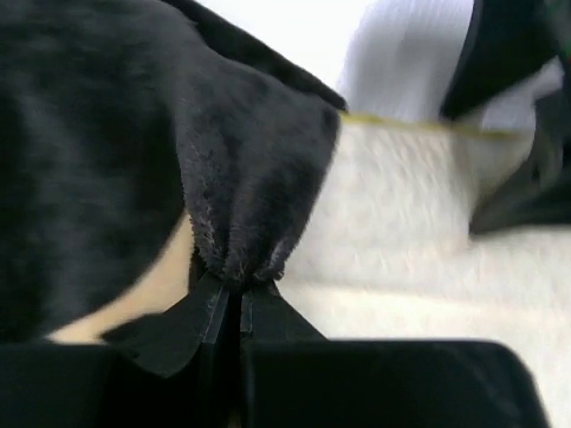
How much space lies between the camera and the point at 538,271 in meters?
0.289

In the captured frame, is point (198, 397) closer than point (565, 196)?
Yes

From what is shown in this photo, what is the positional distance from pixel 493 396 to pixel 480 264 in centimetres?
27.5

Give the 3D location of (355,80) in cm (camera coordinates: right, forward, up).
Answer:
(4.6, 31.0, 8.8)

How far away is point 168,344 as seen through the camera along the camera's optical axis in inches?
3.08

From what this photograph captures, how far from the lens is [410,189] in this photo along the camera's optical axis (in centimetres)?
28.7

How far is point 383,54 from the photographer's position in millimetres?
309

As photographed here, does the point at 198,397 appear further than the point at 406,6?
No

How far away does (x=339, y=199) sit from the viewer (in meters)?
0.284

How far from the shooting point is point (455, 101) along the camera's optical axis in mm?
279

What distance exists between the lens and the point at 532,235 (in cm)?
28.7

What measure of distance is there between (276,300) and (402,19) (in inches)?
10.27

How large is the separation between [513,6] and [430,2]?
3.48 inches

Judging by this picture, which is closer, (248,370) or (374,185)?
(248,370)

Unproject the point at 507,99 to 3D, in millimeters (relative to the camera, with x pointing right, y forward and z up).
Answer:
(135, 288, 70)

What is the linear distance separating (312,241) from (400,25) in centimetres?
15.4

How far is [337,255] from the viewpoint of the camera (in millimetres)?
281

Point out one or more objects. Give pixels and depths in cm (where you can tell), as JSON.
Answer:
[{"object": "pillowcase", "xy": [31, 140]}, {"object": "pillow", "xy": [433, 258], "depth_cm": 28.3}]
